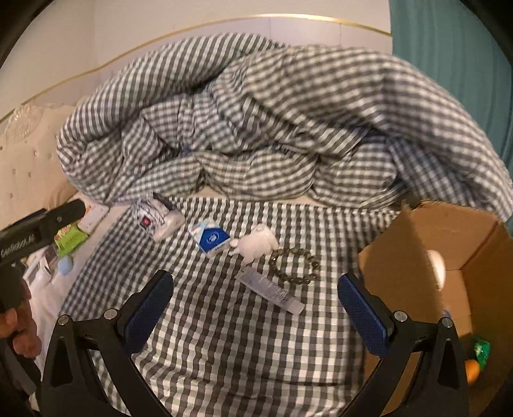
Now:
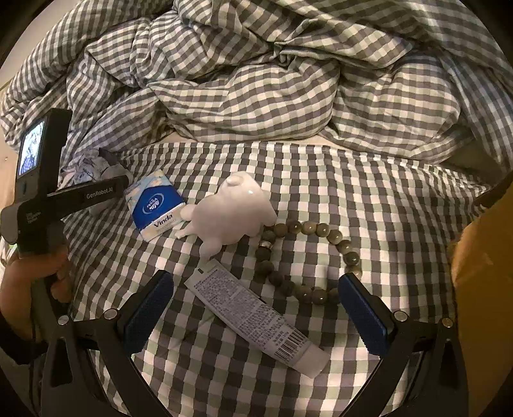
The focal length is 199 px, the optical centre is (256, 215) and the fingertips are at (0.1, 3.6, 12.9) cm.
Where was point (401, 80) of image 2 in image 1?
[356, 158]
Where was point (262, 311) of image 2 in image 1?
[273, 286]
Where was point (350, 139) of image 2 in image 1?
[323, 197]
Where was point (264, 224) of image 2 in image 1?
[273, 249]
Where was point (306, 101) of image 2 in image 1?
[296, 178]
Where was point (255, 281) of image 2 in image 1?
[269, 275]
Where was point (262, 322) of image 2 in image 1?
[273, 291]
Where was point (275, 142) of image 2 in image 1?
[277, 202]
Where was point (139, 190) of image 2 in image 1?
[200, 229]
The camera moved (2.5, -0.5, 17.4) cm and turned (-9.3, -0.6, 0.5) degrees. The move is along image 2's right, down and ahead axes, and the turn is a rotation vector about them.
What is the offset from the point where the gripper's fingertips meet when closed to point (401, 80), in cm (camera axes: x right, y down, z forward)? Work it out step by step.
In image 1: (356, 158)
Lens distortion: too large to triangulate
Depth by eye ≈ 14.8 cm
Right of the camera ≈ 17.6 cm
Down from the camera ≈ -16.4 cm
Offset = (right, down, depth) − fingertips = (17.6, -16.4, 14.8) − (0.1, 3.6, 12.9) = (17.5, -20.0, 1.9) cm
Between the fingers? no
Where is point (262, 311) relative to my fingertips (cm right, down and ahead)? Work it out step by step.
In image 1: (273, 286)
Lens distortion: small
With the camera's turn undone = (273, 286) rotated by (9.3, 0.6, -0.5) degrees = (275, 251)
Shift in y = 251 − 311 = -60 px
Pixels from centre = 251 − 215 = 36 px
Depth = (focal length × move down − pixels from centre × move ahead) ÷ shift = (199 × (-0.5) − 36 × 17.4) ÷ (-60) = (-99.5 − 626.4) ÷ (-60) = -725.9 ÷ (-60) = 12.1 cm
Right of the camera ≈ 0.4 cm
Down from the camera ≈ 6.4 cm
Offset = (right, down, depth) − fingertips = (0.4, 6.4, 12.1) − (0.1, 3.6, 12.9) = (0.3, 2.8, -0.8) cm
Between the fingers? no
